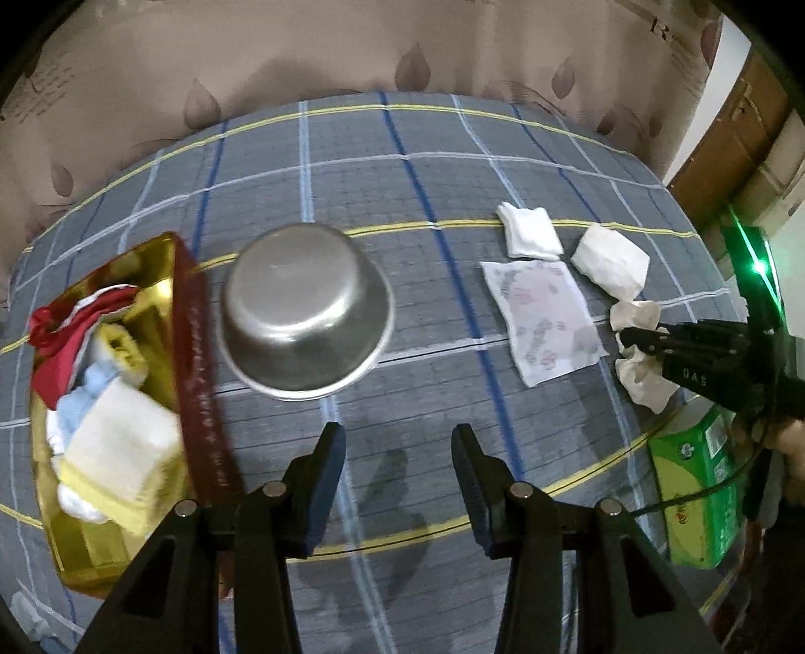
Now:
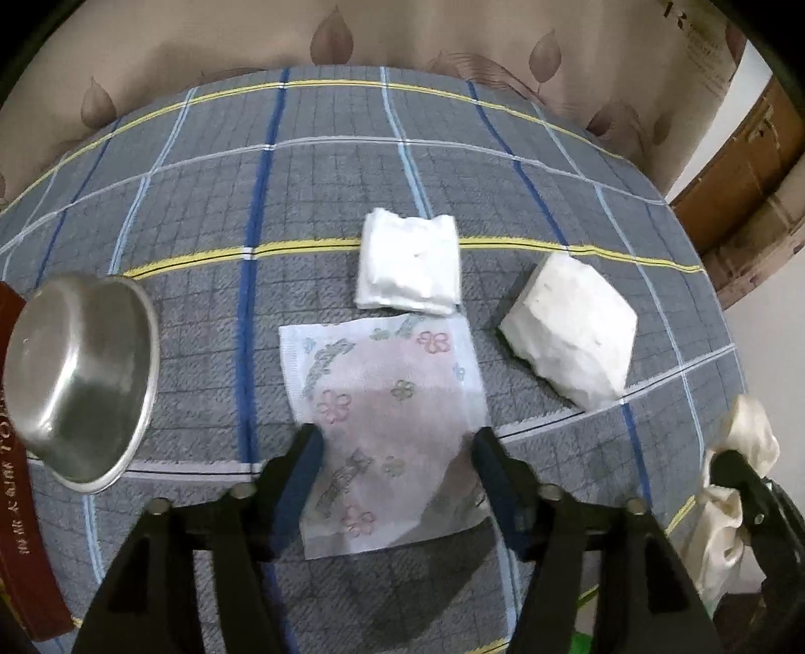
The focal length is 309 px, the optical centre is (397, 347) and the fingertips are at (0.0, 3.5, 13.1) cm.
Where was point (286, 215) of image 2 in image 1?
[447, 204]
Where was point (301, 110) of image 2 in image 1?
[411, 130]
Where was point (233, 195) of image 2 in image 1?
[400, 189]
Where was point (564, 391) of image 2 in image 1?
[611, 289]
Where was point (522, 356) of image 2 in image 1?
[586, 272]
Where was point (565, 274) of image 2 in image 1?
[601, 233]
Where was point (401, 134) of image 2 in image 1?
[487, 151]
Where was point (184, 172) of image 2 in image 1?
[344, 168]
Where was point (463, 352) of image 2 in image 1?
[566, 277]
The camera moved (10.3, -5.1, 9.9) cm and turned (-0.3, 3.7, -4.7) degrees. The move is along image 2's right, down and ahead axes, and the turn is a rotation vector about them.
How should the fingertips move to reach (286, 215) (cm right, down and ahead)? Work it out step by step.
In image 1: (447, 204)
Lens distortion: too large to triangulate
Estimated depth ≈ 16.0 cm
Right of the camera ≈ -6.4 cm
Down from the camera ≈ -7.7 cm
From the fingertips = (right, down, depth) − fingertips = (-6.4, -7.7, 16.0) − (0.0, 3.5, 13.1) = (-6.4, -11.2, 2.9) cm
Would closing now pinch that exact spot? no
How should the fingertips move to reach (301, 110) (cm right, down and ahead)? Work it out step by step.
In image 1: (411, 130)
Lens distortion: too large to triangulate
Estimated depth ≈ 20.2 cm
Right of the camera ≈ -8.4 cm
Down from the camera ≈ -20.7 cm
From the fingertips = (right, down, depth) − fingertips = (-8.4, -20.7, 20.2) − (0.0, 3.5, 13.1) = (-8.4, -24.2, 7.1) cm
Would closing now pinch that exact spot? no
